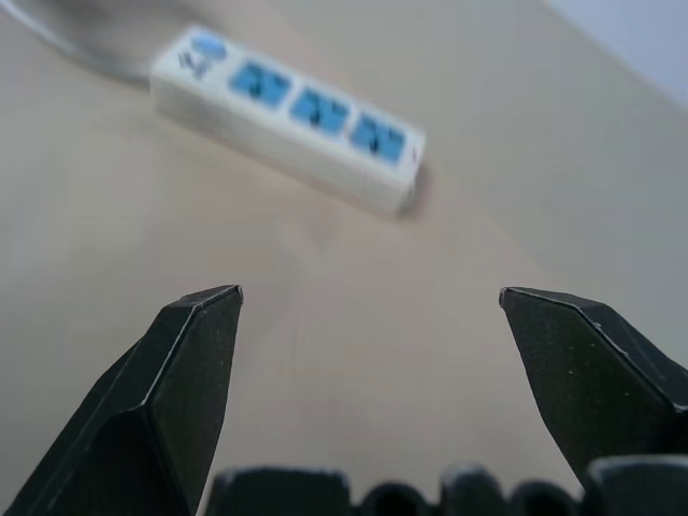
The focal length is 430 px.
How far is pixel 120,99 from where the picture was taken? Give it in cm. 26.7 centimeters.
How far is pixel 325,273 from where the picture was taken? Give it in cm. 24.5 centimeters.
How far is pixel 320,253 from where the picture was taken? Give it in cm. 25.1 centimeters.
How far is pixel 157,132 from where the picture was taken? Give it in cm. 26.2 centimeters.
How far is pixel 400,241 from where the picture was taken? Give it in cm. 27.5 centimeters.
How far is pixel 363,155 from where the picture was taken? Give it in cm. 25.9 centimeters.
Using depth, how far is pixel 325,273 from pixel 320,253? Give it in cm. 1.4 centimeters.
